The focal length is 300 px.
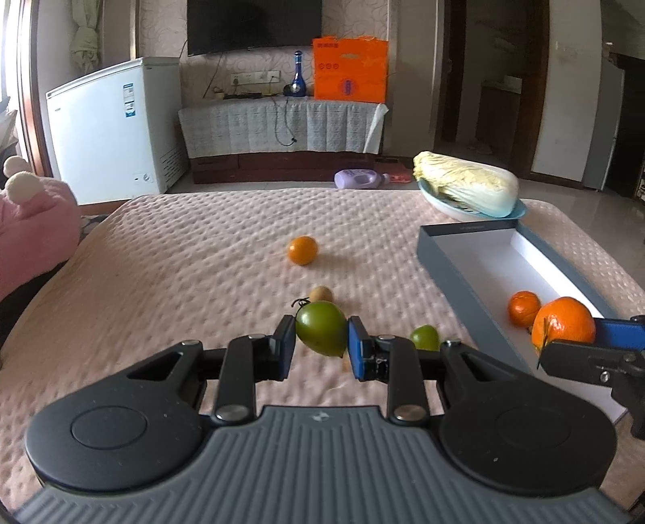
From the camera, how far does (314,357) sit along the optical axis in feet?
0.801

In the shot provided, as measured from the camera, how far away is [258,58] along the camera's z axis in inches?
67.25

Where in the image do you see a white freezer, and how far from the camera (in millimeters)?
(113, 129), 1319 millimeters

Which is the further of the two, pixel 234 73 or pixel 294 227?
pixel 234 73

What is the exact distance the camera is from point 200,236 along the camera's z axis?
1.313ft

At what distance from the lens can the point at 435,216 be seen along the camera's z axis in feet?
1.520

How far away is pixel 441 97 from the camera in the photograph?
72.58 inches

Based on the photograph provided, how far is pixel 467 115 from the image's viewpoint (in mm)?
2939

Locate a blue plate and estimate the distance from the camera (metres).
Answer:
(520, 212), 0.435 metres

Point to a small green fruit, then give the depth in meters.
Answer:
[424, 337], 0.235 meters

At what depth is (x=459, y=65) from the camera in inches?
102.59

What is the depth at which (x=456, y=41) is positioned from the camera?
2442 mm

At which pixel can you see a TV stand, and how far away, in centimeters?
[282,125], 160.1 centimeters

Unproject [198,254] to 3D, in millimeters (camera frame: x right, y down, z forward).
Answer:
(-158, 1, 365)

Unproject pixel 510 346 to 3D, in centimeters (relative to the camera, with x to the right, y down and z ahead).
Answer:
(14.8, 7.4, 19.4)

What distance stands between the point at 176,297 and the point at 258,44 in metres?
1.942

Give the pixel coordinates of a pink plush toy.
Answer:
(32,214)

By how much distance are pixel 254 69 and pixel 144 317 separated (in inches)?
79.25

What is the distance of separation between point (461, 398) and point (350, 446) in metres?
0.031

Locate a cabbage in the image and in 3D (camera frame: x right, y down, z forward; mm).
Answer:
(466, 181), at (240, -118, 452)

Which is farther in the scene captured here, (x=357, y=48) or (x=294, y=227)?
(x=357, y=48)

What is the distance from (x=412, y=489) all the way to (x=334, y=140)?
69.71 inches

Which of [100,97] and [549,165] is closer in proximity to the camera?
[100,97]
